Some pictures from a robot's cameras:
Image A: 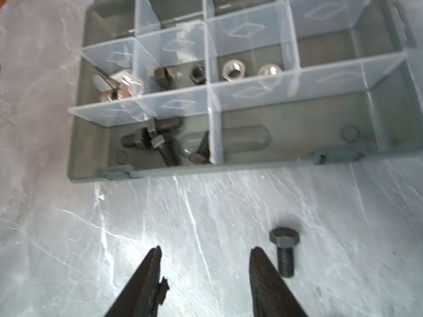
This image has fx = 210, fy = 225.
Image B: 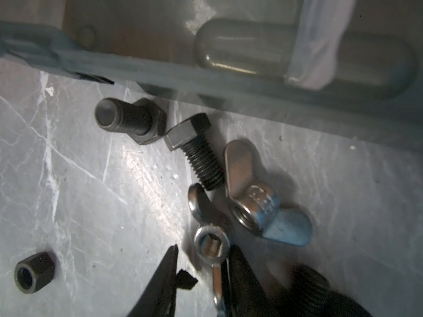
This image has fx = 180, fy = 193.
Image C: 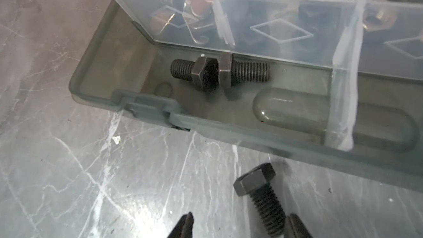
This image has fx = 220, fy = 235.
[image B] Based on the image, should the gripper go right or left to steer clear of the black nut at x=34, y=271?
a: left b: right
b
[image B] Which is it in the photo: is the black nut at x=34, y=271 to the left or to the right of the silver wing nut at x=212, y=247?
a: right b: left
b
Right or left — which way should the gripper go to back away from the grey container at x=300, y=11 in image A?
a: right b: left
b
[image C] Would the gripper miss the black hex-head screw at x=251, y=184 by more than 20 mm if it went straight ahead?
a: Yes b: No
b
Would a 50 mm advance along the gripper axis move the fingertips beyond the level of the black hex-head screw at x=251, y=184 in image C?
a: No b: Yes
b
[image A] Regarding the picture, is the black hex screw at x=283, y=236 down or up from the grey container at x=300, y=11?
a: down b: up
a
